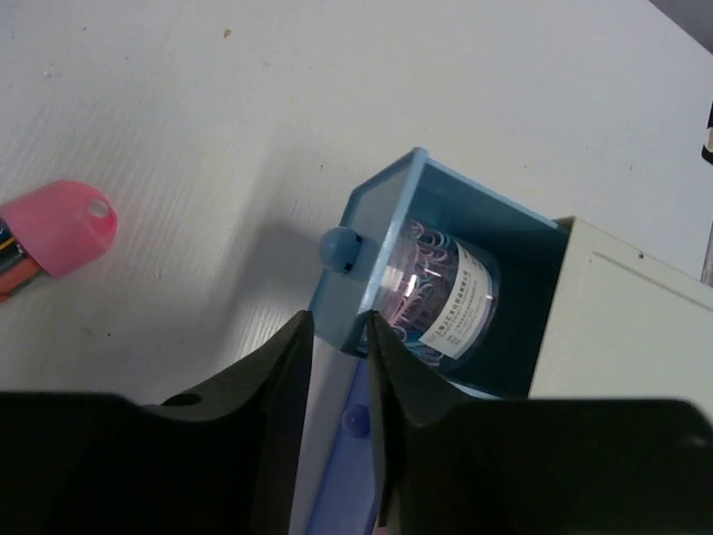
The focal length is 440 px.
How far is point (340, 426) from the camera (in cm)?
29.5
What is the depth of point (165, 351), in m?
0.26
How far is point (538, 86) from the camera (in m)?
0.37
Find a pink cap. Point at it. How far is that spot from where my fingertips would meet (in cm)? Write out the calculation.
Where the fingertips would meet: pixel (338, 322), depth ≈ 14.9 cm
Pink cap: pixel (62, 222), depth ≈ 20.8 cm
Ahead = object depth - fingertip depth = 20.8 - 14.9 = 5.9 cm
Right of the fingertips ≈ -13.6 cm
Down from the fingertips ≈ -4.1 cm
Straight-line distance = sqrt(ahead^2 + right^2 + down^2) = sqrt(5.9^2 + (-13.6)^2 + (-4.1)^2) = 15.4 cm
